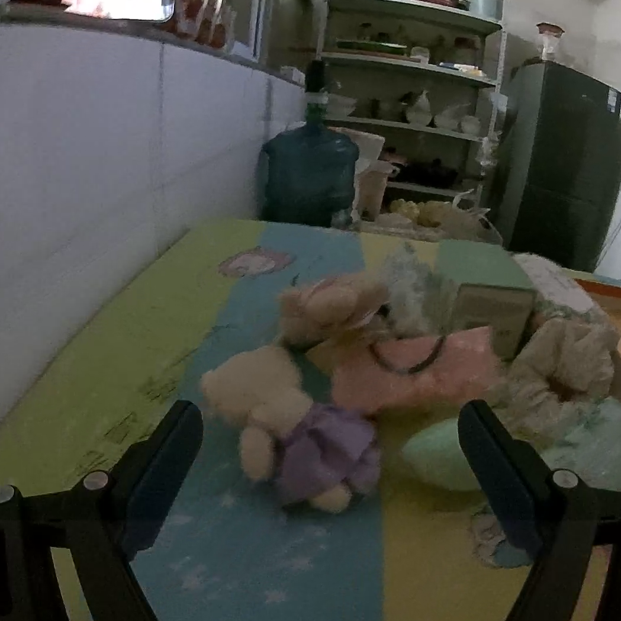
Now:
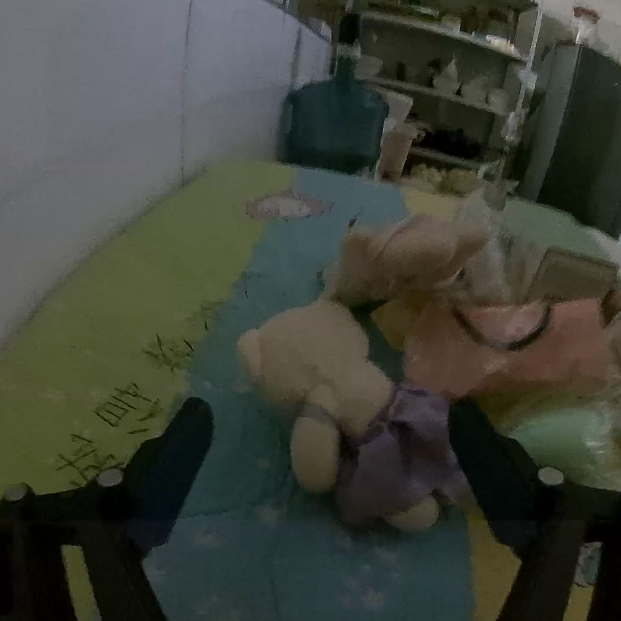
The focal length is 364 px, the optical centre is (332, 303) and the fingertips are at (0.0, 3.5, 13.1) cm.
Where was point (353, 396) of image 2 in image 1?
[281, 412]
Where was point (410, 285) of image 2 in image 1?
[331, 329]
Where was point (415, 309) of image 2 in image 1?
[345, 346]
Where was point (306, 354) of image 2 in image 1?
[248, 386]
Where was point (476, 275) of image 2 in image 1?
[397, 314]
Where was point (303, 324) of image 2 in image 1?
[248, 364]
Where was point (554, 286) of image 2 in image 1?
[474, 314]
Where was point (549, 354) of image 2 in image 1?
[443, 375]
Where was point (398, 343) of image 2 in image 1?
[329, 372]
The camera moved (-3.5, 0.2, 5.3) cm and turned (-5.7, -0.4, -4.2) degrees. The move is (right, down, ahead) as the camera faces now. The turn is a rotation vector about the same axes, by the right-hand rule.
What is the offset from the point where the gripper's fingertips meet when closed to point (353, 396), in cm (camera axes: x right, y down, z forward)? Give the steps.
In image 1: (281, 412)
Lens distortion: small
Corrected for the turn = (281, 412) rotated by (5.7, 0.4, 4.2) degrees = (278, 370)
Shift in x = 278 - 353 = -75 px
Pixels from centre = 278 - 332 = -54 px
Depth = (focal length * move right - pixels from centre * move ahead) / shift = (364 * (-3.5) - (-54) * 5.3) / (-75) = (-1274 - (-286.2)) / (-75) = -987.8 / (-75) = 13.2 cm
Right of the camera = (x - centre x) * depth / focal length = (353 - 332) * 13.2 / 364 = 0.8 cm
Down from the camera = (y - centre y) * depth / focal length = (396 - 303) * 13.2 / 364 = 3.4 cm
From the fingertips = (right, down, depth) - fingertips = (0.8, 3.4, 13.2) - (0.0, 3.5, 13.1) = (0.8, -0.1, 0.1) cm
Would the fingertips close on that exact spot? yes
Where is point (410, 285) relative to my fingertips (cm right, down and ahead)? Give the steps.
In image 1: (331, 329)
Lens distortion: small
Corrected for the turn = (331, 329) rotated by (5.7, 0.4, 4.2) degrees = (333, 293)
Shift in x = 333 - 410 = -77 px
Pixels from centre = 333 - 332 = 1 px
Depth = (focal length * move right - pixels from centre * move ahead) / shift = (364 * (-3.5) - 1 * 5.3) / (-77) = (-1274 - 5.3) / (-77) = -1279.3 / (-77) = 16.6 cm
Right of the camera = (x - centre x) * depth / focal length = (410 - 332) * 16.6 / 364 = 3.6 cm
Down from the camera = (y - centre y) * depth / focal length = (285 - 303) * 16.6 / 364 = -0.8 cm
From the fingertips = (right, down, depth) - fingertips = (3.6, -0.8, 16.6) - (0.0, 3.5, 13.1) = (3.6, -4.3, 3.5) cm
Would the fingertips close on that exact spot? no
